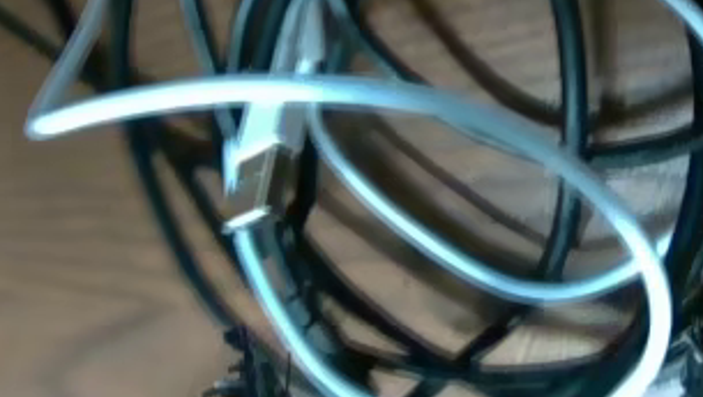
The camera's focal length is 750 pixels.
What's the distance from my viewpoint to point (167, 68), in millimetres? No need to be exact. 201 mm
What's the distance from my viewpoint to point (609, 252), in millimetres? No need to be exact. 142 mm
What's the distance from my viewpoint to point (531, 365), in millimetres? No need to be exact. 160 mm
